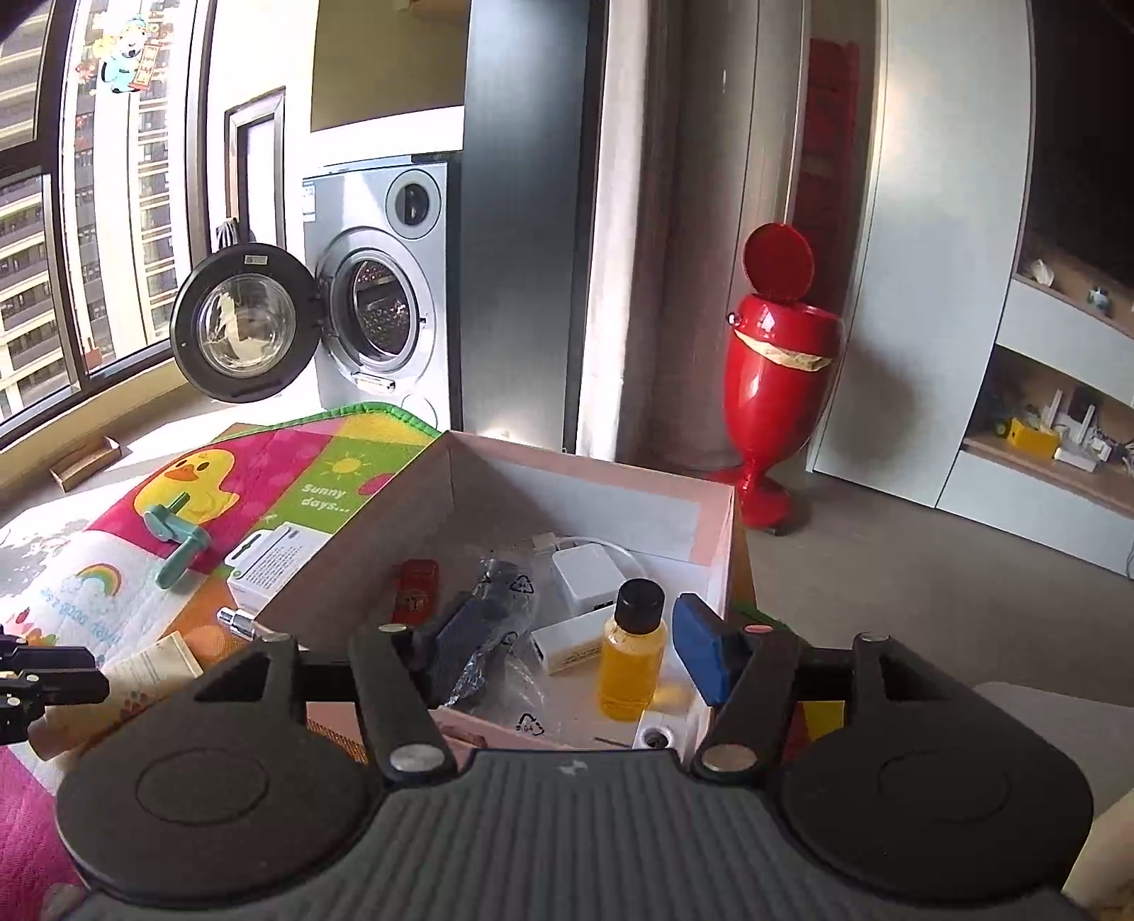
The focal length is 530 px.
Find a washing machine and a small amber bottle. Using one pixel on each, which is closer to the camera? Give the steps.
Washing machine: pixel (368, 308), depth ≈ 152.6 cm
Small amber bottle: pixel (636, 635), depth ≈ 22.2 cm
Comparison: 22.2 < 152.6
Answer: small amber bottle
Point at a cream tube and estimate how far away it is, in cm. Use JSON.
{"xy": [163, 667], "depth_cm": 22.4}
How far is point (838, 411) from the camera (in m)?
1.42
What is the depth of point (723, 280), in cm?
120.8
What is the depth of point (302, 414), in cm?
170.6
